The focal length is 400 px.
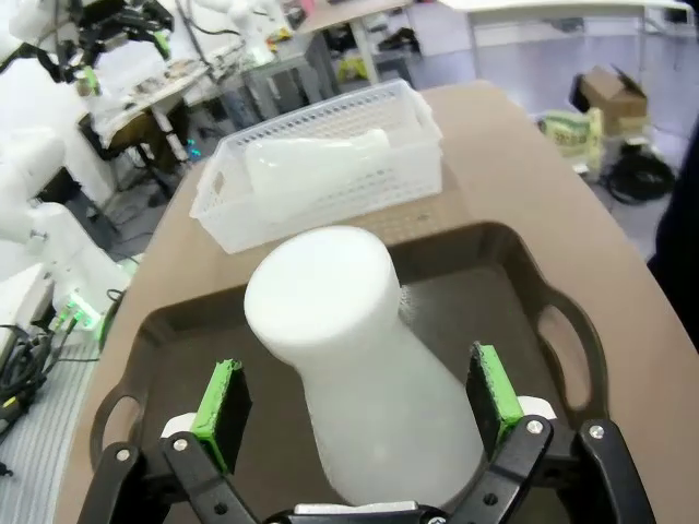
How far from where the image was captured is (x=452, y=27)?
4.084 m

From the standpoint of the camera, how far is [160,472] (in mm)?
84

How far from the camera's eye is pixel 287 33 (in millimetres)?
2490

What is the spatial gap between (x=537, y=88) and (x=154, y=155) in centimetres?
283.8

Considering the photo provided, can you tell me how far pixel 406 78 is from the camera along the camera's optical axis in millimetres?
2632

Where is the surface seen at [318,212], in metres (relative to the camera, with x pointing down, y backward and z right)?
(-0.067, -0.435, -0.036)

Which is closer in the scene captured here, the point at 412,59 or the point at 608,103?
the point at 608,103

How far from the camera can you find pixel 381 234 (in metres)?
0.414

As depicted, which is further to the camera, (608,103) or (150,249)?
(608,103)

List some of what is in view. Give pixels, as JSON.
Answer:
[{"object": "flask", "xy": [350, 360]}]

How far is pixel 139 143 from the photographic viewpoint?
247.2 cm

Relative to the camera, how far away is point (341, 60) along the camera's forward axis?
360.5 cm

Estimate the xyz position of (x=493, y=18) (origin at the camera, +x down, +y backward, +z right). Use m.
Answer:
(-0.972, -1.222, 0.541)

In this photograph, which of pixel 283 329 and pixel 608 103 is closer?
pixel 283 329

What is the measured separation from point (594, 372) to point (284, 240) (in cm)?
34.9

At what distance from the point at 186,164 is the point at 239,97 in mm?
603

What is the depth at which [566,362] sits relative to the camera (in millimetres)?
248

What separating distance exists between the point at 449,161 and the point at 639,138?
177.1cm
